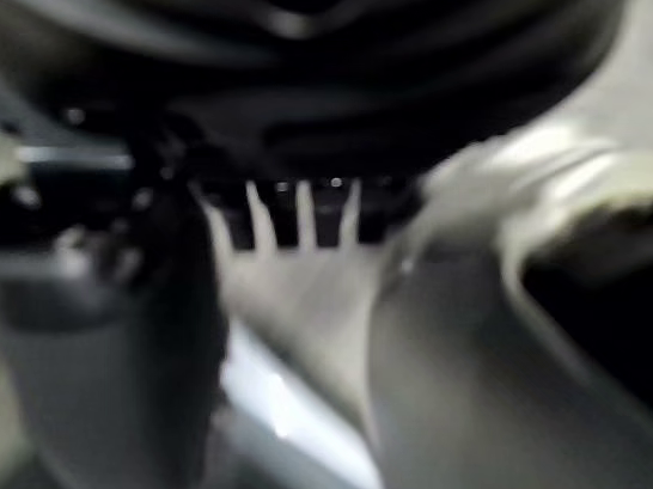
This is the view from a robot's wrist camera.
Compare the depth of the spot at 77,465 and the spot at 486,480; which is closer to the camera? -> spot at 77,465
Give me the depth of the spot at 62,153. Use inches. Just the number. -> 2.1
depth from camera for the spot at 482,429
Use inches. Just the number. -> 4.8
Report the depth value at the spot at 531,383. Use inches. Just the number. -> 4.7
